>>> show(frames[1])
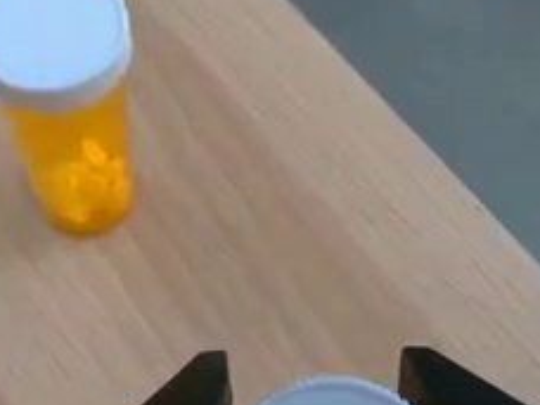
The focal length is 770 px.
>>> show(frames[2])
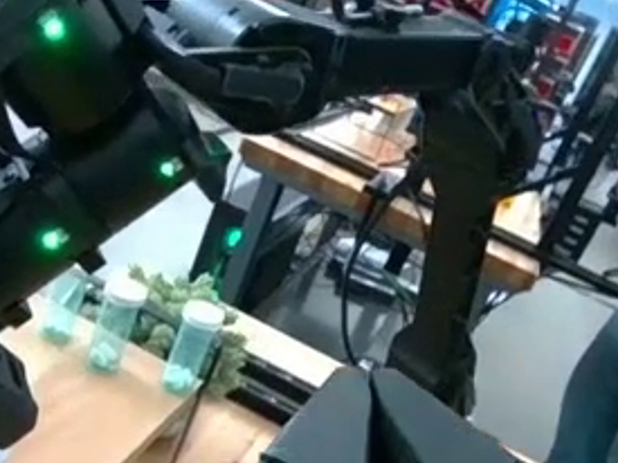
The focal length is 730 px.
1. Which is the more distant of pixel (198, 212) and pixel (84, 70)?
pixel (198, 212)
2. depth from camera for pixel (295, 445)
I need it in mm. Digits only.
75
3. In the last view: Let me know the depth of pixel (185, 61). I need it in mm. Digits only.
311
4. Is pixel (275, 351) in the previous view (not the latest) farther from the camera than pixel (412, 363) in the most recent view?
nope
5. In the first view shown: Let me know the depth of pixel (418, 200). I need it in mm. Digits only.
189
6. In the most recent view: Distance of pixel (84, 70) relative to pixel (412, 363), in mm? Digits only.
483
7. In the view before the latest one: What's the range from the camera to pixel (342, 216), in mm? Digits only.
184
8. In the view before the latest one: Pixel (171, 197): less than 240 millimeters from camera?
yep
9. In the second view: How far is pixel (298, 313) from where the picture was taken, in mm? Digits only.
2645
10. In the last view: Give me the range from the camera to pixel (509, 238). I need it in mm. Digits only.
1792
